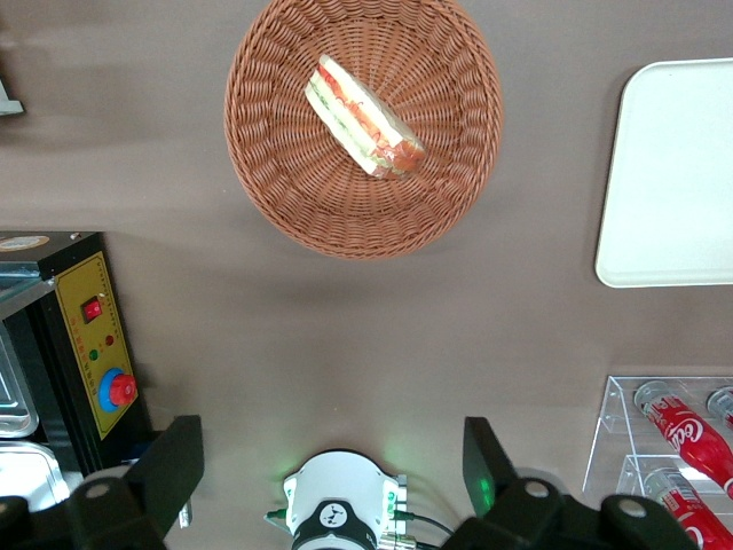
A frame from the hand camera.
vertical offset, wrist-cam image, gripper line to the sandwich at pixel 362,117
In mm, please.

162 mm up

How far is the basket at pixel 275,183 from the fingertips, broken down into sideways, up-down and forward-back, in mm?

96 mm to the left / 105 mm up / 380 mm forward

gripper pushed 600 mm where it points... still short of the sandwich at pixel 362,117? Write 1 for yes and 0 for no.

0

How far should the hand move laterally to line up with the sandwich at pixel 362,117, in mm?

7 mm to the right

